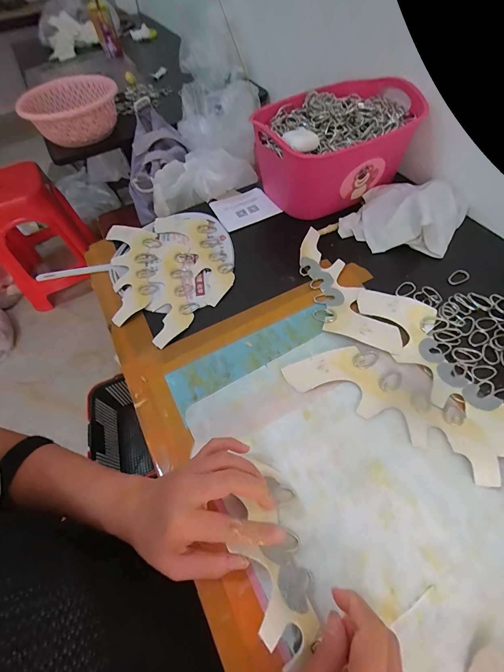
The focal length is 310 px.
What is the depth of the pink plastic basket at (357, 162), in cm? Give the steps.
Endpoints: (255, 168), (428, 111)
True size ≈ 32.2 cm
Size in pixels = sqrt((428 - 255)^2 + (168 - 111)^2) = 182 px
Distance from the camera = focal length * true size / size in pixels = 310 * 32.2 / 182 = 54.8 cm
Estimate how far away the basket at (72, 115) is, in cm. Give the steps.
Endpoints: (15, 110), (117, 111)
True size ≈ 25.5 cm
Size in pixels = sqrt((117 - 15)^2 + (111 - 110)^2) = 102 px
Distance from the camera = focal length * true size / size in pixels = 310 * 25.5 / 102 = 77.5 cm
